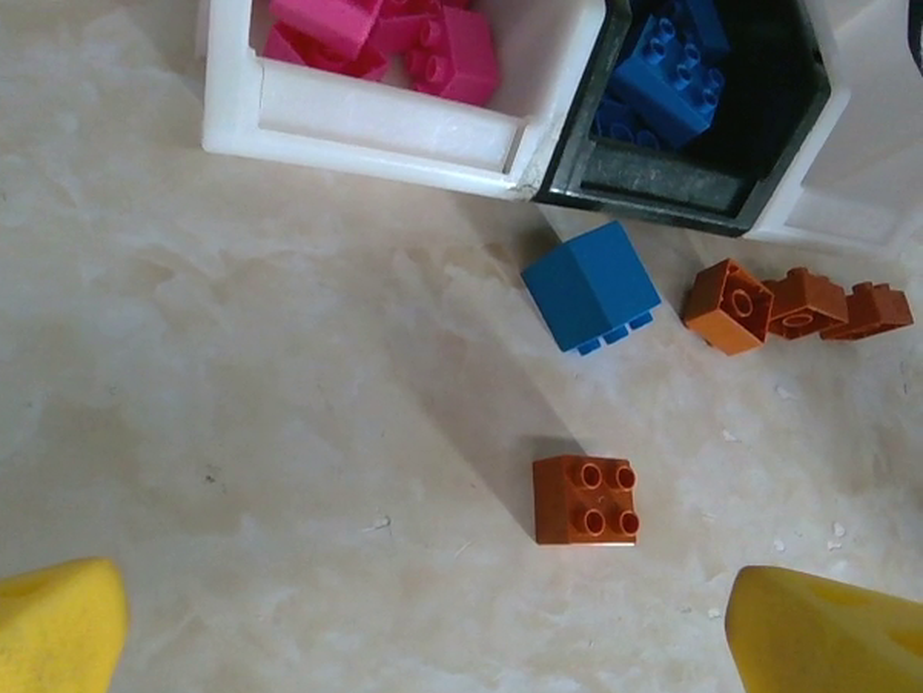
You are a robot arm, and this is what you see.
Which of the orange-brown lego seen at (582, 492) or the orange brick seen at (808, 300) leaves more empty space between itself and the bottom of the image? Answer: the orange brick
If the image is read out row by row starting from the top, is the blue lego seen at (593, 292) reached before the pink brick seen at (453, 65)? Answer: no
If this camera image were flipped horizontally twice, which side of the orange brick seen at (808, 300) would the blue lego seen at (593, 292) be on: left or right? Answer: left
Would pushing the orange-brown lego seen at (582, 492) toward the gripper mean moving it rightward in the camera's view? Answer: no
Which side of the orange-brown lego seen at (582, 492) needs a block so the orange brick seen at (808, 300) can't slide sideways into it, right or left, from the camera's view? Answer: right
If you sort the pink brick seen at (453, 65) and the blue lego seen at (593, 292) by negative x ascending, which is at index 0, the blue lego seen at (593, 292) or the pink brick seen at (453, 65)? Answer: the blue lego
